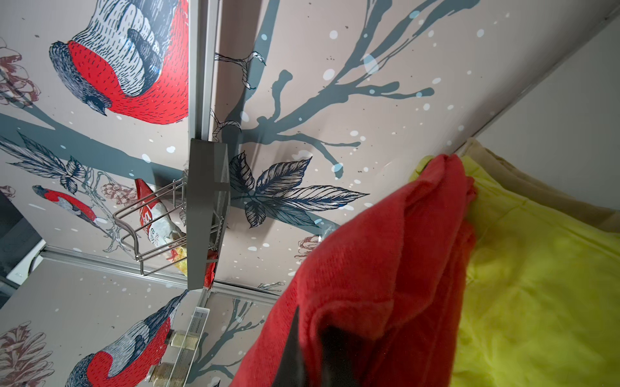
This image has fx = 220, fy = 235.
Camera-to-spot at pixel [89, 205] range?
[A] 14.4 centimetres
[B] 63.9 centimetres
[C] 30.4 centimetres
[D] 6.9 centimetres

[B]

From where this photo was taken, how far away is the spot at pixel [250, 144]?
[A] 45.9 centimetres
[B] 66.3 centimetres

[A]

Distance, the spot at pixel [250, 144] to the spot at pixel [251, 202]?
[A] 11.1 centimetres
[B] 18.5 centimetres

[B]

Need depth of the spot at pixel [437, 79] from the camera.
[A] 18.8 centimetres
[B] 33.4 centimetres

[B]

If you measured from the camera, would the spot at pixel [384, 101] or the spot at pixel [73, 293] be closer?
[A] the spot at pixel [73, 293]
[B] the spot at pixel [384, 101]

[B]

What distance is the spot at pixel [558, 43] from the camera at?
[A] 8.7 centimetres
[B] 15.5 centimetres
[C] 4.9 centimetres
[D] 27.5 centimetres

[D]

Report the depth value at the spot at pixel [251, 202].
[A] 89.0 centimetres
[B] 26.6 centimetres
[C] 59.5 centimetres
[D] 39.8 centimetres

[C]

